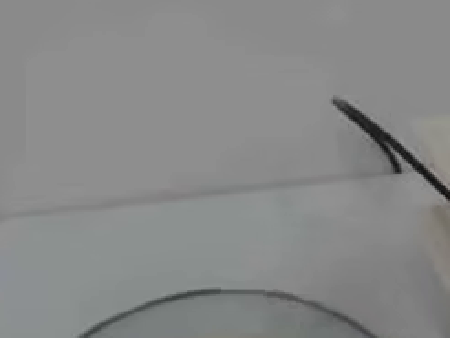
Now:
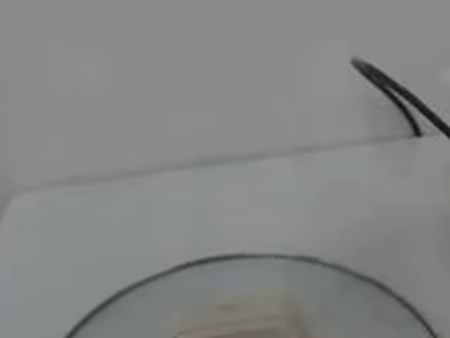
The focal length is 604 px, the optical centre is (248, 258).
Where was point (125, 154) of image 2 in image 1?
[105, 185]
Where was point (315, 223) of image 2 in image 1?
[293, 260]
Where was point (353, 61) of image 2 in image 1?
[334, 100]
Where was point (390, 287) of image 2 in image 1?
[365, 327]
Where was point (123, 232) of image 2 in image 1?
[101, 265]
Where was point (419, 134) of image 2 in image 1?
[398, 170]
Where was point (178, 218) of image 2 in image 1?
[157, 251]
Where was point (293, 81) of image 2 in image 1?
[274, 117]
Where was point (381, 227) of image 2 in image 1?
[358, 265]
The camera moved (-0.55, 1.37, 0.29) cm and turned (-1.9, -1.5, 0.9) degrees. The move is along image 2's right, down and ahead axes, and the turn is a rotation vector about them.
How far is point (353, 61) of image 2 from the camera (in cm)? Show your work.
In image 1: (334, 100)
Lens distortion: small
With the camera's turn undone = (334, 100) rotated by (1.9, 1.5, -0.9) degrees = (348, 76)
Parallax in y = 76 - 61 = 15 px
Pixels from centre = 76 - 258 = -182 px
Depth = (focal length * move down - pixels from centre * move ahead) / parallax = (604 * 1.37 - (-182) * 0.29) / 15 = (827.48 - (-52.78)) / 15 = 880.26 / 15 = 58.7 cm
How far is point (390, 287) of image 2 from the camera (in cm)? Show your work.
In image 1: (365, 327)
Lens distortion: small
With the camera's turn undone = (365, 327) rotated by (1.9, 1.5, -0.9) degrees = (382, 305)
Parallax in y = 305 - 287 = 18 px
Pixels from centre = 305 - 258 = 47 px
Depth = (focal length * move down - pixels from centre * move ahead) / parallax = (604 * 1.37 - 47 * 0.29) / 18 = (827.48 - 13.63) / 18 = 813.85 / 18 = 45.2 cm
